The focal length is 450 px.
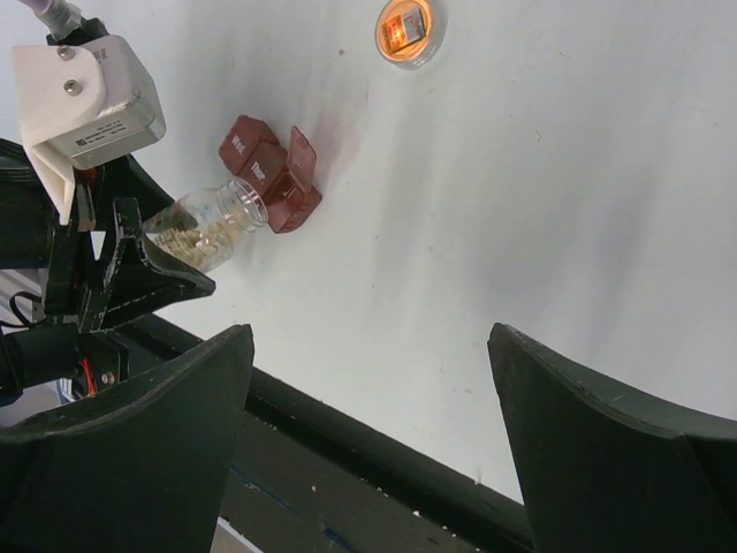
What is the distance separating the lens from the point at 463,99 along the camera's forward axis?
0.258 metres

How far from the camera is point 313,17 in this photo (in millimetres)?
305

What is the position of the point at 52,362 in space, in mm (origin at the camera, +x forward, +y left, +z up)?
(479, 346, -89)

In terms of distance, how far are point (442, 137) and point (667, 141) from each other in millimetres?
114

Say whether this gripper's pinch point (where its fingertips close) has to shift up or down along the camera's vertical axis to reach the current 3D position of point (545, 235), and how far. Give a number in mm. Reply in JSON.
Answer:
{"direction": "up", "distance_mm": 41}

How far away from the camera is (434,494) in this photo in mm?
306

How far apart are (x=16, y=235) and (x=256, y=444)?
0.813 ft

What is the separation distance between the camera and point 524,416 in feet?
0.376

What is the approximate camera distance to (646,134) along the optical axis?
0.213 meters

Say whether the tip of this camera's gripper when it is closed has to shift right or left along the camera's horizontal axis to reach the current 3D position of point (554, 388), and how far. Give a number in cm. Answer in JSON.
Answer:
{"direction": "right", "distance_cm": 4.0}

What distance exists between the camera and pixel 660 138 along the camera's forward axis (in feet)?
0.689

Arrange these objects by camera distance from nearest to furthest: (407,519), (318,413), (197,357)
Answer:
(197,357)
(407,519)
(318,413)

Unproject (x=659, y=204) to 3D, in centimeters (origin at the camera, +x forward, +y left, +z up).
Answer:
(21.4, -13.7, 3.6)

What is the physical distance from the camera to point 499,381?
0.453ft

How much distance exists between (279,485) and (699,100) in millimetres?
381

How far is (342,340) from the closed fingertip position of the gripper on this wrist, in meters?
0.178

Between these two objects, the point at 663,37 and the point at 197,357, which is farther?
the point at 663,37

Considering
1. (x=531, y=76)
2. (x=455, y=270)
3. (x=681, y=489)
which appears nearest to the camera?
(x=681, y=489)

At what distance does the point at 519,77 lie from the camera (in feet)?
0.788

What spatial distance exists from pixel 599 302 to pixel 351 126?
18.7cm

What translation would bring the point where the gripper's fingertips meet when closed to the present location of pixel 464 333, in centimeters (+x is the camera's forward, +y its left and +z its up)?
(12.4, -5.6, -1.6)

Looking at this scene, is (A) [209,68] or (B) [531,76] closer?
(B) [531,76]

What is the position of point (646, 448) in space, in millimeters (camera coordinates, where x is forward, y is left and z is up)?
(64, -39, -24)

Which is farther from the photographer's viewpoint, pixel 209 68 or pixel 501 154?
pixel 209 68

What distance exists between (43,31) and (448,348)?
1.843ft

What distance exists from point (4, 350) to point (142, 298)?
11.49 inches

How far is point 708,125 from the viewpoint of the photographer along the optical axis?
0.657ft
